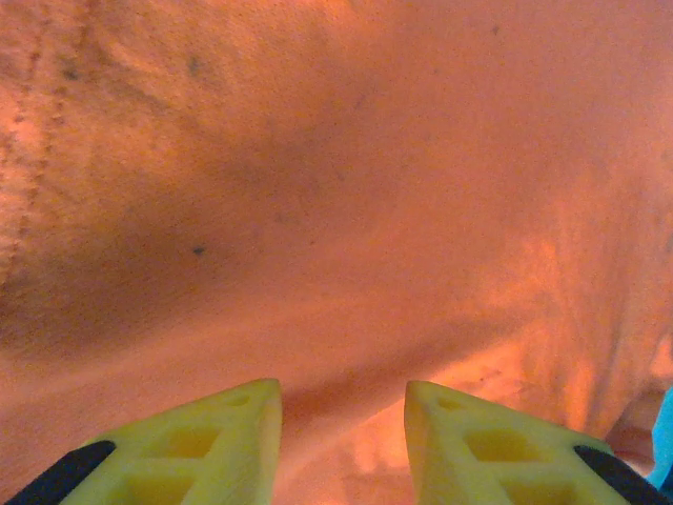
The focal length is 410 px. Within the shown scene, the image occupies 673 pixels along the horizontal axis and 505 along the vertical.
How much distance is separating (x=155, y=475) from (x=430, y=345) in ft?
0.496

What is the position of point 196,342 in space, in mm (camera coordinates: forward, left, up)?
(126, 43, -28)

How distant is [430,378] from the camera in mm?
198

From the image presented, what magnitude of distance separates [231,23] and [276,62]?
0.049 ft

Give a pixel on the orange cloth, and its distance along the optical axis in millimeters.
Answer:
(347, 189), 140 millimeters

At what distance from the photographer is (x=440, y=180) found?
16.3cm

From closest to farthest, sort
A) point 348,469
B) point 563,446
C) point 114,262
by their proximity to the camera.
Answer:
1. point 563,446
2. point 114,262
3. point 348,469

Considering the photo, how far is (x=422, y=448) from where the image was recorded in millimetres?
75

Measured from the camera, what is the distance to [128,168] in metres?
0.102

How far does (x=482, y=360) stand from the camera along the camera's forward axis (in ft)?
0.720

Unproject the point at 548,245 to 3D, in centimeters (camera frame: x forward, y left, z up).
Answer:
(22.2, -11.5, 0.3)

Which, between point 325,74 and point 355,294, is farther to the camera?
point 355,294

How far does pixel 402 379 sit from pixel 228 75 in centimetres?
14.3

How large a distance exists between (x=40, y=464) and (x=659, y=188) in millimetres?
363

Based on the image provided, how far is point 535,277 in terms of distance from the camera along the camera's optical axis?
22.4cm

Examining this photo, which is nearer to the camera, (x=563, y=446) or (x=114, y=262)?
(x=563, y=446)

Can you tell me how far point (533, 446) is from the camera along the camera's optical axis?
6.3 cm

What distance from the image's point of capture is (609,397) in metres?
0.350
